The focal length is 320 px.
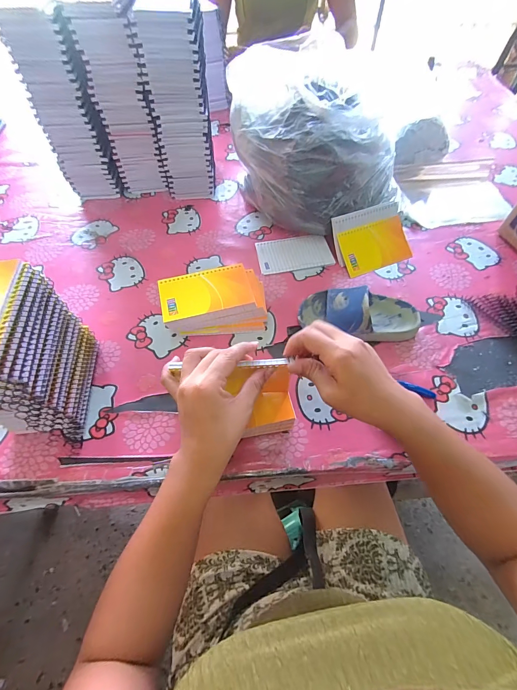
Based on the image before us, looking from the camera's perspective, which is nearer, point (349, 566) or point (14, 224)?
point (349, 566)

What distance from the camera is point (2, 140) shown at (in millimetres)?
812

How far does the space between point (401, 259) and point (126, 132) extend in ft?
1.850

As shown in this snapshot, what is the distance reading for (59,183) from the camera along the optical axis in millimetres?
699

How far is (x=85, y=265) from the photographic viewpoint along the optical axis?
0.575 meters

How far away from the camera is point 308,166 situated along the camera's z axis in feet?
1.613

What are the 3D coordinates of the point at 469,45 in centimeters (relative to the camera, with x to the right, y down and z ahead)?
(98.9, -140.4, 148.5)

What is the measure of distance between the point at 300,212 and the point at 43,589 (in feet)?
4.507

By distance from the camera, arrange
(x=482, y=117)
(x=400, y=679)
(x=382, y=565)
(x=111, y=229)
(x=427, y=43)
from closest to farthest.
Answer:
1. (x=400, y=679)
2. (x=382, y=565)
3. (x=111, y=229)
4. (x=482, y=117)
5. (x=427, y=43)

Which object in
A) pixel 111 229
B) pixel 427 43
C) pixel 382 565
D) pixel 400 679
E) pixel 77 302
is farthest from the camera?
pixel 427 43

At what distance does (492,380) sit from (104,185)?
77.4cm

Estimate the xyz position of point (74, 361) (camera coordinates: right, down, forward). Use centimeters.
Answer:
(-23.6, 2.1, 40.7)

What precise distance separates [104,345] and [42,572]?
3.440 feet

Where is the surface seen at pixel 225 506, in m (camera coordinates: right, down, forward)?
(-0.054, 0.264, 0.518)

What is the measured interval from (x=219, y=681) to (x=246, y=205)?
68.3cm

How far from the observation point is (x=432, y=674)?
178 mm

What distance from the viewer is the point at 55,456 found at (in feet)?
1.302

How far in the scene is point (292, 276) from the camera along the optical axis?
55.2cm

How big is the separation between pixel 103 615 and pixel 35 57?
28.72 inches

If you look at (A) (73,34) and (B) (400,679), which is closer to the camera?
(B) (400,679)

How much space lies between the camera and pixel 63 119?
1.786ft

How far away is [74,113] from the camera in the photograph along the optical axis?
0.539m

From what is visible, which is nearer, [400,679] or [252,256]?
[400,679]
